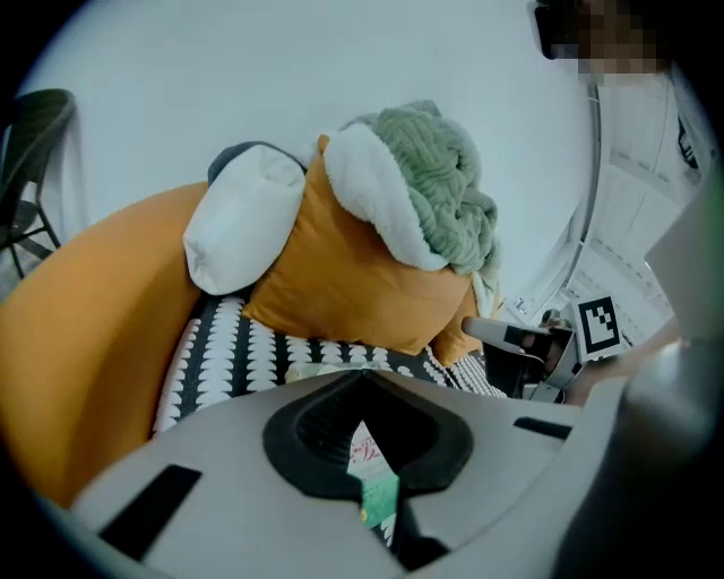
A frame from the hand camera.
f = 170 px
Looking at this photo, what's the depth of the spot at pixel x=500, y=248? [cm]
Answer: 42.7 centimeters
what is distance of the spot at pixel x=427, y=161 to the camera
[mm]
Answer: 246 millimeters
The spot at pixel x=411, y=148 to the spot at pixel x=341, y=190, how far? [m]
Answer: 0.143 meters
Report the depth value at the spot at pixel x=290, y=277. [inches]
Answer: 11.2 inches
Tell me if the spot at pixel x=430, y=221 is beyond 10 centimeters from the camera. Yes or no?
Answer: yes
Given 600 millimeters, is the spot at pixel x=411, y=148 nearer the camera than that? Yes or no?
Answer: yes
